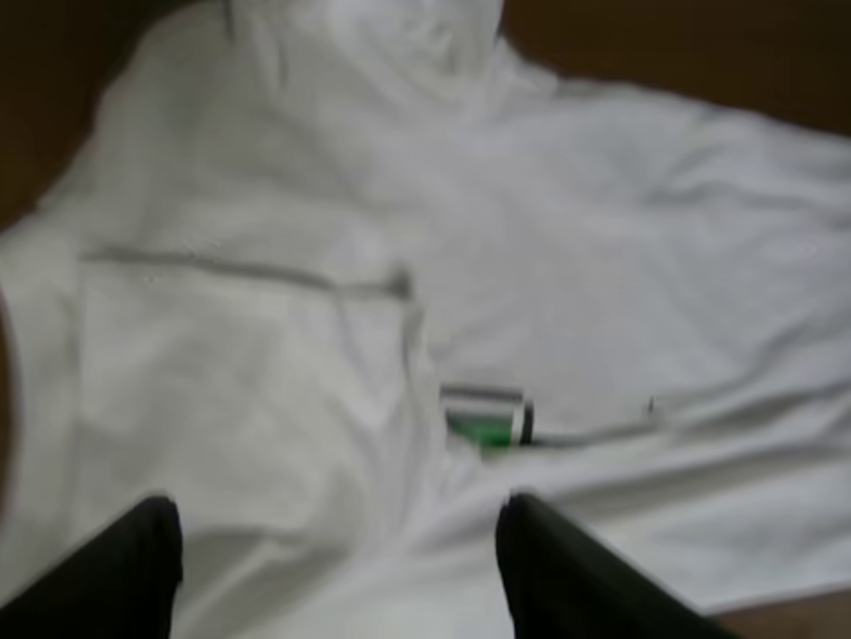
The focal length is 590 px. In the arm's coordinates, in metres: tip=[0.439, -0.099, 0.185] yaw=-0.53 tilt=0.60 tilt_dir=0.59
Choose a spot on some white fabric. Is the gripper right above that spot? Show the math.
White fabric: pixel (645, 243)
Going straight down, the gripper lands at: (223, 415)
Gap right in the picture ≈ 0.241 m
Gap up in the picture ≈ 0.096 m
Picture right, in the arm's axes = (cos(yaw), sin(yaw)) = (cos(-0.53), sin(-0.53)) = (0.863, -0.506)
Picture up, in the arm's axes = (-sin(yaw), cos(yaw)) = (0.506, 0.863)
Move = gap right * picture right + gap up * picture up = 0.241 * (0.863, -0.506) + 0.096 * (0.506, 0.863) = (0.257, -0.039) m
Goal = tip + move = (0.439, -0.099) + (0.257, -0.039) = (0.696, -0.138) m
Length of the move = sqrt(0.257^2 + (-0.039)^2) = 0.260 m
Lined up (within 0.02 m)? 0.260 >= 0.02, so no
